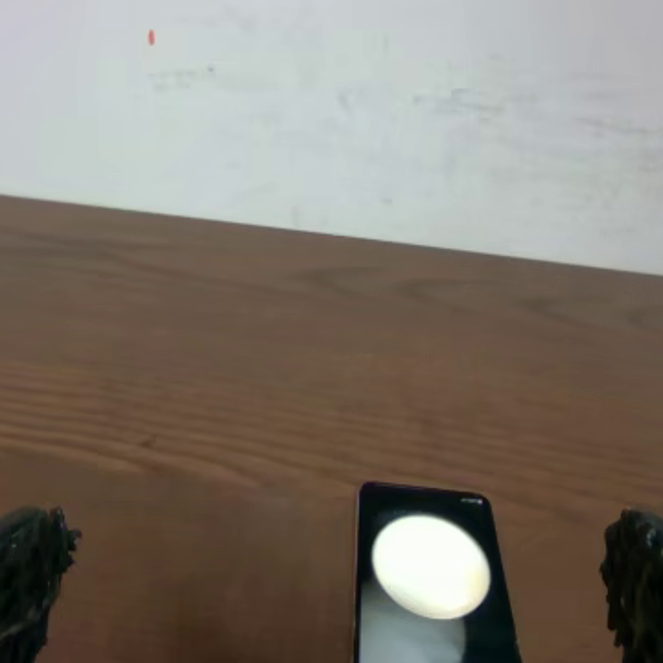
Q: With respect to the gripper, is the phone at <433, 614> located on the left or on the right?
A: right
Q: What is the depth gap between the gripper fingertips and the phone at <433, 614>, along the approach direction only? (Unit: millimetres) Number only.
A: 105
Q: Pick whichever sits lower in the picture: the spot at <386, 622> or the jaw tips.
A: the spot at <386, 622>
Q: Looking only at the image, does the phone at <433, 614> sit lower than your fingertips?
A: yes
